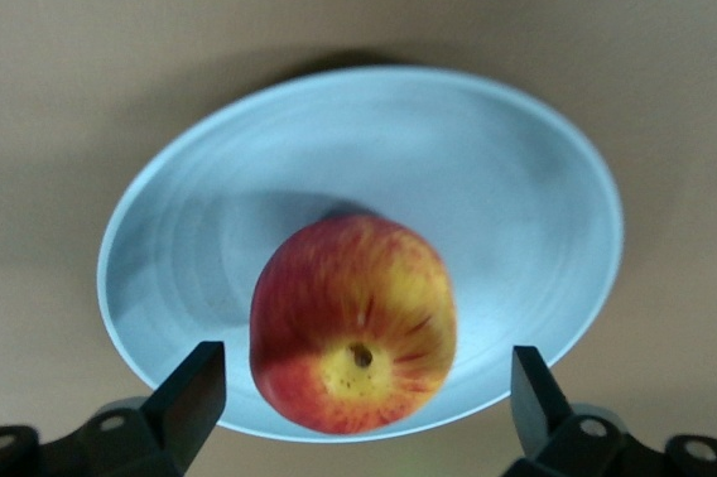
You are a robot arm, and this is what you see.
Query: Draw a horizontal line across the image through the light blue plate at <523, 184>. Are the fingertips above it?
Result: No
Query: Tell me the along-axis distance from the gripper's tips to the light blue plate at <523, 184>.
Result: Approx. 3.1 cm
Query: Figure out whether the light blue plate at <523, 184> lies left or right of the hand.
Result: Right
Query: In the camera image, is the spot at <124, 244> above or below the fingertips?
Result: Above
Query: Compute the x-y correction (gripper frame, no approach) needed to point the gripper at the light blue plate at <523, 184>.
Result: 5.8 cm to the right, 6.2 cm up
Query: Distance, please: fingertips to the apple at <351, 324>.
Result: Approx. 3.2 cm
